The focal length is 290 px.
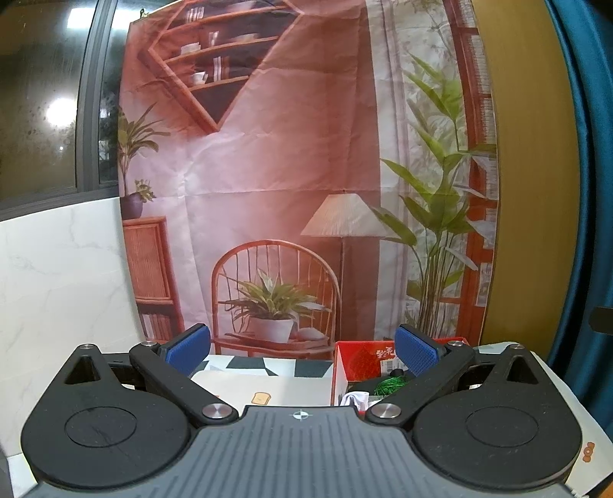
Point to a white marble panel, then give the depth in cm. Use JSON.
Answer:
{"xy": [57, 276], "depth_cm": 82.0}

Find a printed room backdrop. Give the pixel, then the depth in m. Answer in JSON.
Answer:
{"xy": [291, 172], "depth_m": 0.759}

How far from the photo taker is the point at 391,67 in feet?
2.147

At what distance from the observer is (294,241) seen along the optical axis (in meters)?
0.801

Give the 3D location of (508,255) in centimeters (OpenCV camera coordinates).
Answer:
(62.8, -0.3, 70.4)

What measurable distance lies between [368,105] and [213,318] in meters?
0.800

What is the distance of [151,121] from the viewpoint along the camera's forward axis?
768 millimetres

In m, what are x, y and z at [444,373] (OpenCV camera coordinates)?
(0.043, 0.035, 0.073)

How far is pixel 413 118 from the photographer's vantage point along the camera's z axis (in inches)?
26.82

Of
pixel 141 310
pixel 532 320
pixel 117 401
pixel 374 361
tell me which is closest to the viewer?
pixel 117 401

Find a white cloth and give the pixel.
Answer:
(354, 398)

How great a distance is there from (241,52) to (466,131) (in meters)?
0.698

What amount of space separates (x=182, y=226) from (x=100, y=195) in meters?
0.633

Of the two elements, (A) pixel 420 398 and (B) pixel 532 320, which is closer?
(A) pixel 420 398

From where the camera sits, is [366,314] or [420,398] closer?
[420,398]

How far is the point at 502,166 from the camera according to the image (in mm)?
656

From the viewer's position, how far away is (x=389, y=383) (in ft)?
1.695

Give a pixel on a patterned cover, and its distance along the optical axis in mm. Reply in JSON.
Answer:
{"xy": [268, 367], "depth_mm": 708}

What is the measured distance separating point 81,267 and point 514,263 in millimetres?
1566

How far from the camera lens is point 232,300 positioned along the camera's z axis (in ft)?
2.847

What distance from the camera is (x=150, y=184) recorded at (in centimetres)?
81.6
